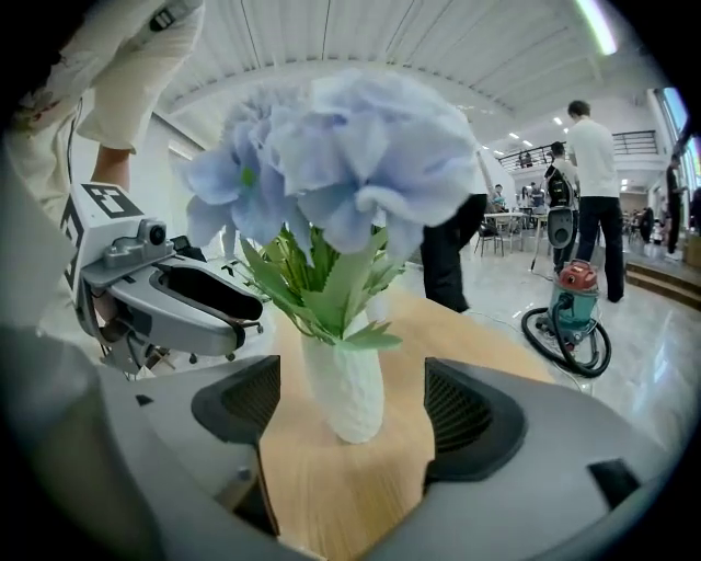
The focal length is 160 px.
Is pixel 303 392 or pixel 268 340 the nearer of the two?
pixel 303 392

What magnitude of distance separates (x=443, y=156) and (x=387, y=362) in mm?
330

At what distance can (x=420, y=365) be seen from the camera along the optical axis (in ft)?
0.901

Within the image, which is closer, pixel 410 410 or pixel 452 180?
pixel 452 180

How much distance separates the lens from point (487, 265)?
6.782 feet

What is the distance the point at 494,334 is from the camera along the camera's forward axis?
0.286m

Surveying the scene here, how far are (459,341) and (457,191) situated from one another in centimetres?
33.0

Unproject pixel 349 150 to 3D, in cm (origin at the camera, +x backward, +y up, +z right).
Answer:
(-9.2, 8.3, 0.1)

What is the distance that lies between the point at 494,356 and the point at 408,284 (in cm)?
180.8

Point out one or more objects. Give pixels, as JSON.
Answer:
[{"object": "flowers", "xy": [338, 163]}, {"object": "vase", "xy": [345, 382]}, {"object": "vacuum cleaner", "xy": [569, 312]}]

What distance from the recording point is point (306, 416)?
0.213 metres

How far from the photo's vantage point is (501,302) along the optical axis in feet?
3.686

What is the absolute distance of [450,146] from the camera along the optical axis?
91 millimetres

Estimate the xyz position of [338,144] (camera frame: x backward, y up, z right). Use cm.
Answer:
(-9.1, 8.8, -0.6)

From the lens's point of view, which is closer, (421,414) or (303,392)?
(421,414)

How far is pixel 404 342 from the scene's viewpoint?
0.347 metres

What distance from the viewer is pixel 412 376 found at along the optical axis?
25.6cm

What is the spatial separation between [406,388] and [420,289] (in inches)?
65.17
